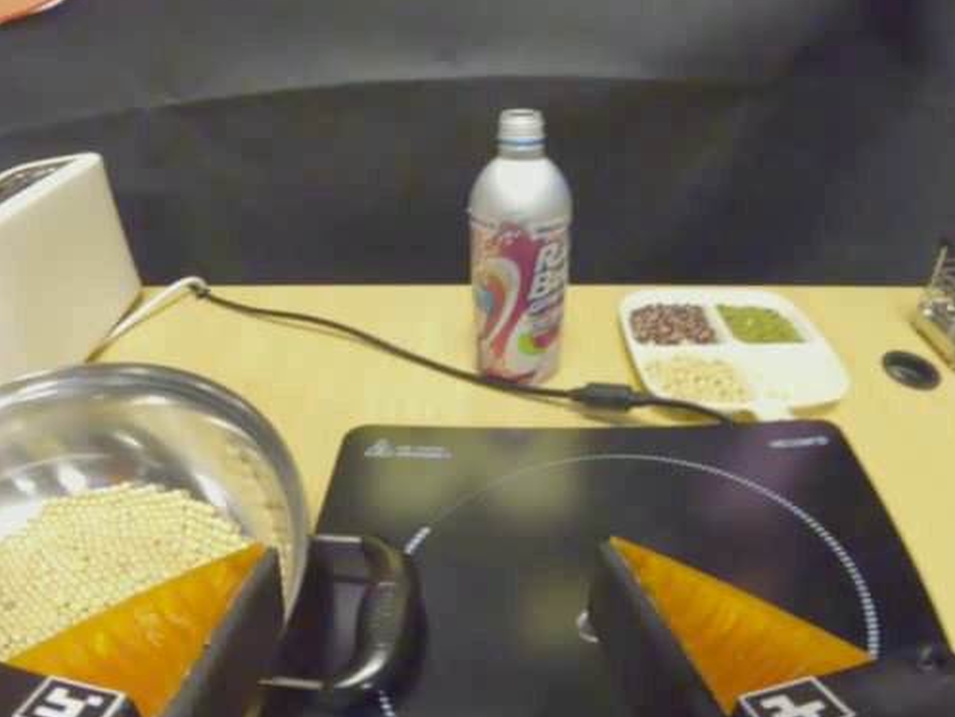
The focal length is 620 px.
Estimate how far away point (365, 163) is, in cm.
62.3
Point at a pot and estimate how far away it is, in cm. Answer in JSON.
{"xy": [22, 482], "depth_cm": 29.5}
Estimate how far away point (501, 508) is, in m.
0.278
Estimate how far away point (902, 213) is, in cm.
56.9
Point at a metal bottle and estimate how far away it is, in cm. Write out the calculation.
Pixel: (520, 252)
Endpoints: (470, 242), (568, 248)
Apparent span = sqrt((568 - 470)^2 + (248 - 242)^2) = 98 px
Real span ≈ 6.2 cm
Depth = focal length * real span / apparent span = 620 * 6.2 / 98 = 39.2 cm
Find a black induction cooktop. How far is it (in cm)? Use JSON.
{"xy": [654, 510], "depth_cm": 26.4}
